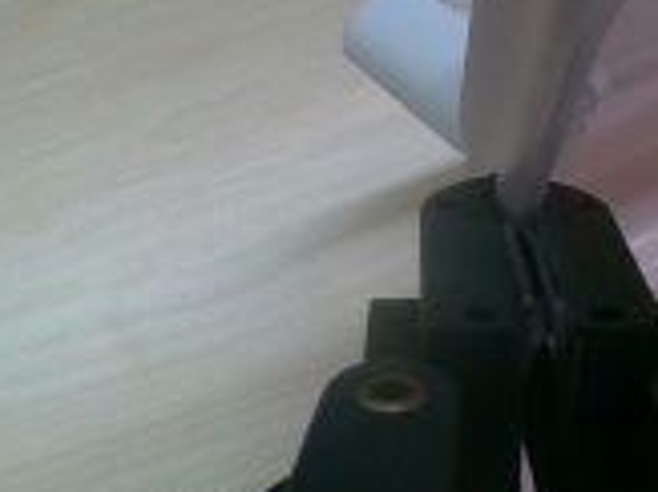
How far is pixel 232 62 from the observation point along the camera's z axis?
327mm

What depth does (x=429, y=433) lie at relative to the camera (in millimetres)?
68

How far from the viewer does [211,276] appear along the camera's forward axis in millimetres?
319

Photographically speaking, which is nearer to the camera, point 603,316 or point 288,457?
point 603,316

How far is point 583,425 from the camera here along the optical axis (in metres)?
0.080

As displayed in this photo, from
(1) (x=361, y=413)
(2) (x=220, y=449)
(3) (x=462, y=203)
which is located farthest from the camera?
(2) (x=220, y=449)

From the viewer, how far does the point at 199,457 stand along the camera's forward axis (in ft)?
1.026

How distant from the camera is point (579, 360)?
0.078 meters

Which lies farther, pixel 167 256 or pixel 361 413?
pixel 167 256

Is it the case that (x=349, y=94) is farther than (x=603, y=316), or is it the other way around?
(x=349, y=94)

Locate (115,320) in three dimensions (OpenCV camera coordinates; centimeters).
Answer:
(-7.3, 2.5, 31.7)

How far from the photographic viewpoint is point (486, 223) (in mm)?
101

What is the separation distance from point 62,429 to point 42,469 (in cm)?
1.4

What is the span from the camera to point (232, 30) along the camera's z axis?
12.90 inches

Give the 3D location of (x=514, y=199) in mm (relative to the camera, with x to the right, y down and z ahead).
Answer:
(24, -6, 109)

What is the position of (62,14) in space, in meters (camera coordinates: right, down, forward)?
(-0.096, -0.085, 0.327)

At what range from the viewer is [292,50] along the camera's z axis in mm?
328

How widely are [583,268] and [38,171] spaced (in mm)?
267

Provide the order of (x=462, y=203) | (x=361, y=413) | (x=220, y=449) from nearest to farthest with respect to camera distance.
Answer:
(x=361, y=413) → (x=462, y=203) → (x=220, y=449)

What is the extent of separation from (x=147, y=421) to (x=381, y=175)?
0.119 metres

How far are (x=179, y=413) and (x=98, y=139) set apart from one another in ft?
0.333

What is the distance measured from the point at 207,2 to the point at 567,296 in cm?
27.2
